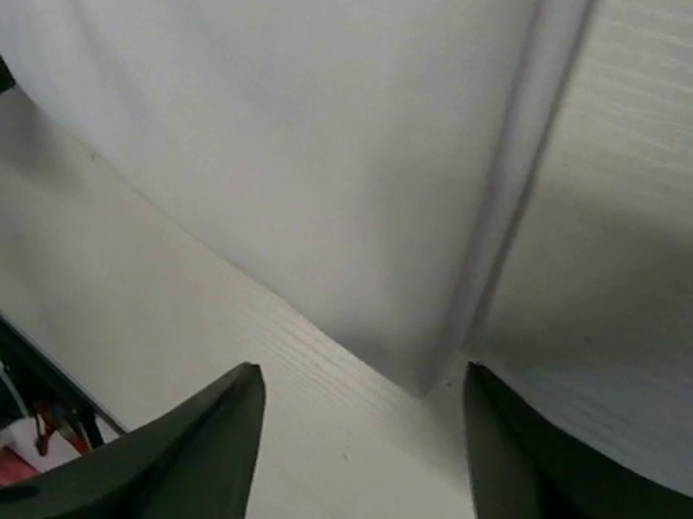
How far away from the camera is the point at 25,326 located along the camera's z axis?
454 mm

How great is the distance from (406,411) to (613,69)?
111 millimetres

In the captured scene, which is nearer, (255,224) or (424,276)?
(424,276)

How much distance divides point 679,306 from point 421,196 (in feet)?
0.18

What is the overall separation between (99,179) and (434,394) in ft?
0.52

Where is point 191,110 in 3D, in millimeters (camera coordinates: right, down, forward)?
(-40, -39, 174)

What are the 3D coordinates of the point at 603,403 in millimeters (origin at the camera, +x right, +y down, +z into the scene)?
(53, 30, 128)

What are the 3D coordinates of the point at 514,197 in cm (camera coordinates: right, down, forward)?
(3.2, -1.2, 12.2)

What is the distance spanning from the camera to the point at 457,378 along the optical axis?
15.7cm

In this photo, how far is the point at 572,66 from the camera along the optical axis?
10.3 cm

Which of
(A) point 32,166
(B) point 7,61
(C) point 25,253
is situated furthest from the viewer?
(C) point 25,253

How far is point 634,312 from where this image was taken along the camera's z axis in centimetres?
11.4

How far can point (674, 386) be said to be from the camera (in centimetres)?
11.4

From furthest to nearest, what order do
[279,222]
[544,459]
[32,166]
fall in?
1. [32,166]
2. [279,222]
3. [544,459]

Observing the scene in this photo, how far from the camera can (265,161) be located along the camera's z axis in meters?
0.17

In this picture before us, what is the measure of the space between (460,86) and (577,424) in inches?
2.97

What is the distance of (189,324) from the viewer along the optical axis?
0.26 meters

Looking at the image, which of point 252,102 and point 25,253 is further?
point 25,253

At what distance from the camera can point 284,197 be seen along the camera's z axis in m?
0.17

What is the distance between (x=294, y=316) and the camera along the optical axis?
0.20 metres

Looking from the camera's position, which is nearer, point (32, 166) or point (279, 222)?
point (279, 222)

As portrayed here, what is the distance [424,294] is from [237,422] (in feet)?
0.18
